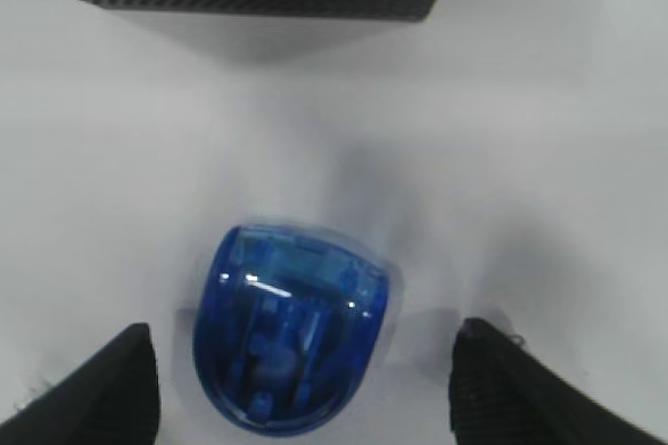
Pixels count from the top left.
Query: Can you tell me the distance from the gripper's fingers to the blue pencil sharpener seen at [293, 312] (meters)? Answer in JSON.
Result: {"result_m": 0.012}
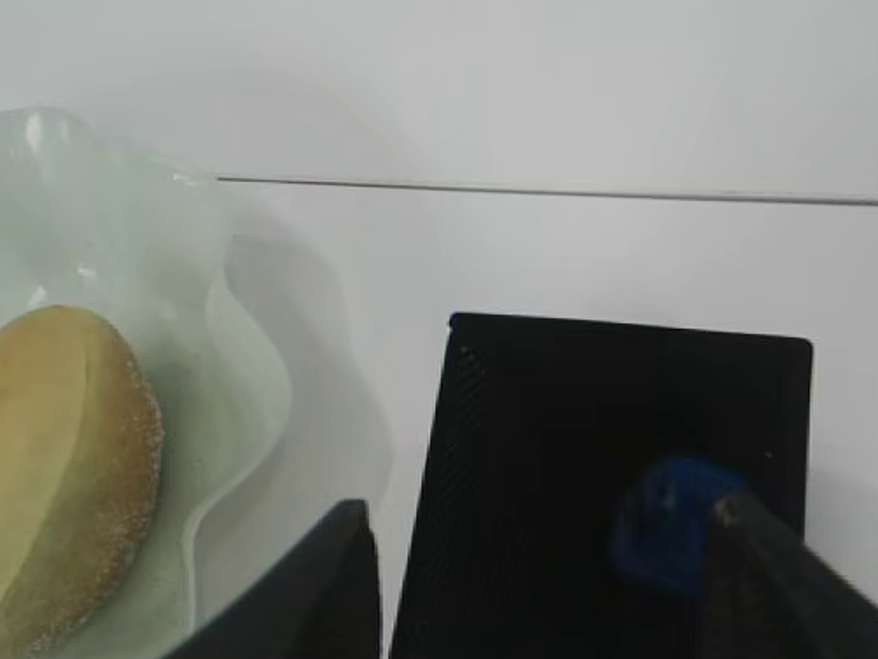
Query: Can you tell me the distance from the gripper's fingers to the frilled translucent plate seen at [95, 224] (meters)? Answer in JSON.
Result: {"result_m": 0.240}
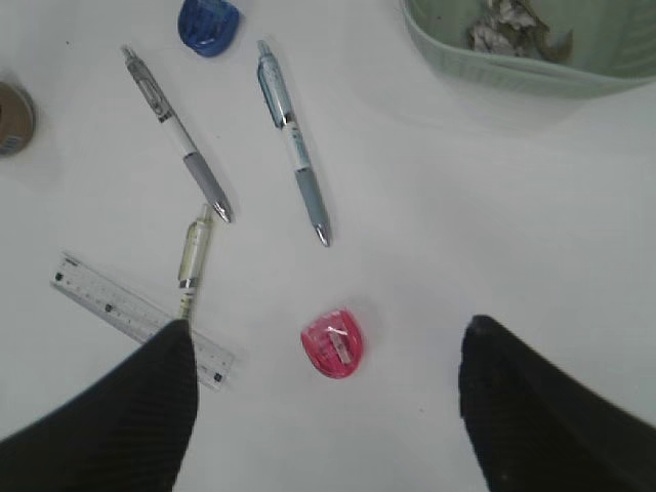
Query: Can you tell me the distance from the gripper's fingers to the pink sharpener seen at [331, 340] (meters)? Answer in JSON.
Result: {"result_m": 0.224}
